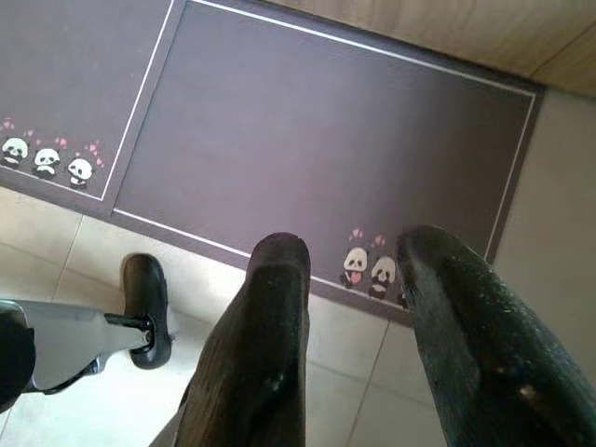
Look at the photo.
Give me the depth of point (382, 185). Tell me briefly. Looking through the camera, point (382, 185) is about 65.0cm away.
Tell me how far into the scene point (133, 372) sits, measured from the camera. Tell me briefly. The camera sees point (133, 372) at a depth of 66.0cm.
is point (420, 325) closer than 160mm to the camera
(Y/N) Y
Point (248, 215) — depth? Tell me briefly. The distance from the camera to point (248, 215) is 66.2cm.
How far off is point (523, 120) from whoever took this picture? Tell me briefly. In this image, the depth of point (523, 120) is roughly 63.9cm.
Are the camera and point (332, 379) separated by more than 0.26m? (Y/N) Y
